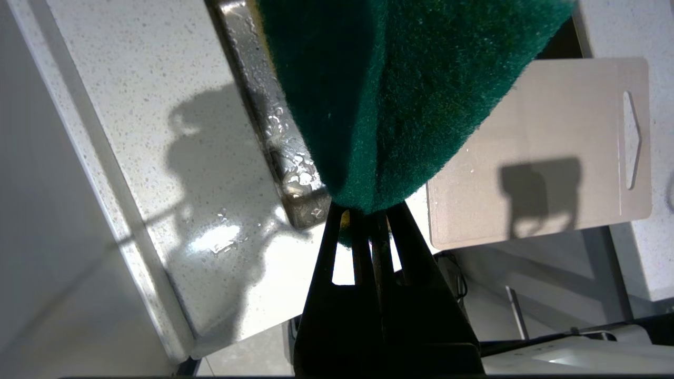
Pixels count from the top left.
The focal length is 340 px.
Q: Is it the spot at <113, 265> or the spot at <177, 287> that's farther from the camera?
(A) the spot at <177, 287>
(B) the spot at <113, 265>
A: (A) the spot at <177, 287>
Q: Let me know the depth of the spot at <635, 107>.
(A) 0.22 m
(B) 0.45 m
A: (B) 0.45 m
Q: What's the camera's distance to the spot at <626, 34>?
(A) 0.28 m
(B) 0.18 m
(C) 0.11 m
(D) 0.45 m
A: (D) 0.45 m
Q: Can you tell if the spot at <563, 107> is more than 0.2 m away from the camera?
(A) No
(B) Yes
A: (B) Yes
Q: Depth estimate for the spot at <541, 178>, please.
(A) 2.00 m
(B) 4.36 m
(C) 0.92 m
(D) 0.42 m
A: (D) 0.42 m
Q: Can you tell if the spot at <583, 89> is more than 0.2 m away from the camera?
(A) No
(B) Yes
A: (B) Yes
